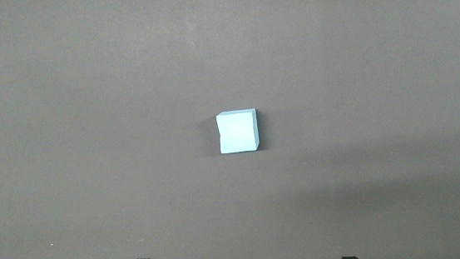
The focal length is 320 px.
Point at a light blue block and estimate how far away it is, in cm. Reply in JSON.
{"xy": [237, 124], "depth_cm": 51.6}
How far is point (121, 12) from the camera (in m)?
0.529
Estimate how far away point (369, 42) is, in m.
0.525
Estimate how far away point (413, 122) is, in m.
0.554
